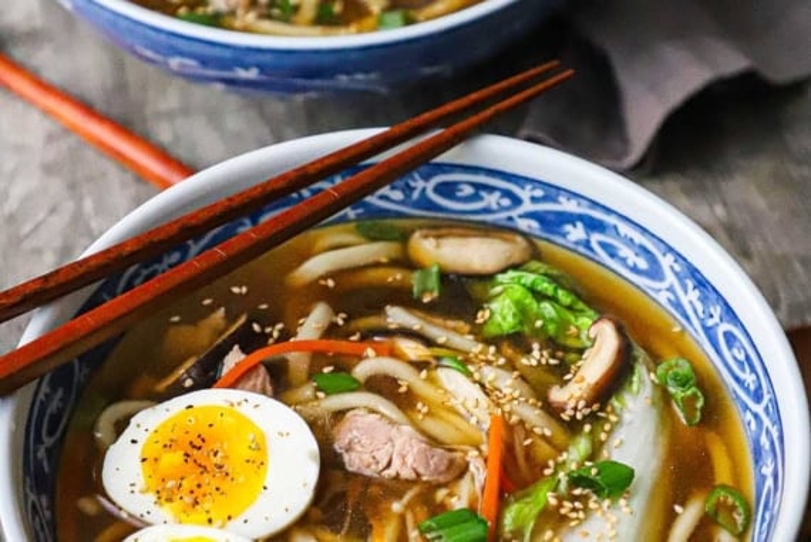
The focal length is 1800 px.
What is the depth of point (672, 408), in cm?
47.0
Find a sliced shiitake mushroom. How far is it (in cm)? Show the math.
Position in the image: (467, 249)
Opposite edges: (409, 248), (531, 252)
Span in pixels = √((531 − 409)² + (252 − 248)²) = 122 px
True span ≈ 3.4 cm
Distance = focal length × true span ÷ span in pixels = 1800 × 3.4 ÷ 122 = 50.2 cm
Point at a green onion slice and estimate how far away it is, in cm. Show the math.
Position in the image: (603, 478)
Opposite edges: (568, 477), (632, 478)
Span in pixels = √((632 − 568)² + (478 − 477)²) = 64 px
True span ≈ 1.6 cm
Distance = focal length × true span ÷ span in pixels = 1800 × 1.6 ÷ 64 = 45.0 cm
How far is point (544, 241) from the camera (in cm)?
50.2
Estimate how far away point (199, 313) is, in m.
0.48
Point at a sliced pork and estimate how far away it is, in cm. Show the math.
Position in the image: (393, 450)
Opposite edges: (333, 431), (463, 471)
Span in pixels = √((463 − 333)² + (471 − 431)²) = 136 px
True span ≈ 3.5 cm
Distance = focal length × true span ÷ span in pixels = 1800 × 3.5 ÷ 136 = 46.3 cm
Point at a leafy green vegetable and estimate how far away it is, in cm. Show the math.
Position in the image: (535, 306)
Opposite edges: (473, 286), (591, 325)
Span in pixels = √((591 − 473)² + (325 − 286)²) = 124 px
True span ≈ 3.4 cm
Distance = focal length × true span ÷ span in pixels = 1800 × 3.4 ÷ 124 = 49.4 cm
